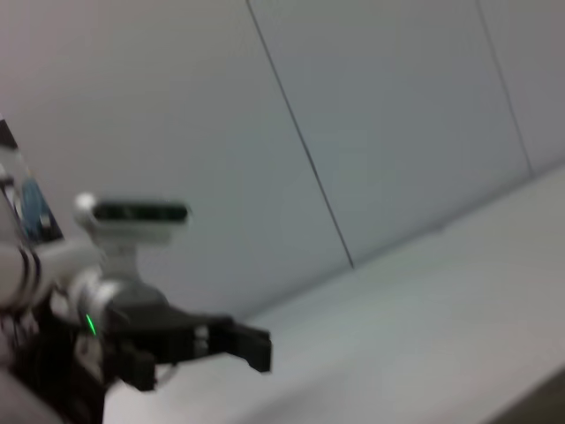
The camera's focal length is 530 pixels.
What's the depth of the surface at (420, 50) in this frame? Round it. Use a full sentence.
Answer:
The z-distance from the camera to the surface at (420, 50) is 90 cm.
Work out how far the surface at (216, 159) is from the camera's viewpoint. Round it. Use a full sentence.
Answer:
Along the camera's viewing axis, the surface at (216, 159) is 84 cm out.
What is the distance between the camera and the surface at (512, 196)? Round it. Use a full sentence.
Answer:
Measured from the camera, the surface at (512, 196) is 83 cm away.
farther from camera: the surface at (396, 183) than the surface at (299, 410)? Write 1 for yes and 0 for no.
Answer:
1
Which has more distance from the camera: the surface at (446, 299) or the surface at (504, 15)? Use a full sentence.
Answer:
Seen from the camera, of the surface at (504, 15) and the surface at (446, 299) the further one is the surface at (504, 15).
Estimate the real-world distance between the surface at (504, 15) and the surface at (396, 183). Round it. Use a full sentence.
Answer:
The actual distance between the surface at (504, 15) and the surface at (396, 183) is close to 35 cm.
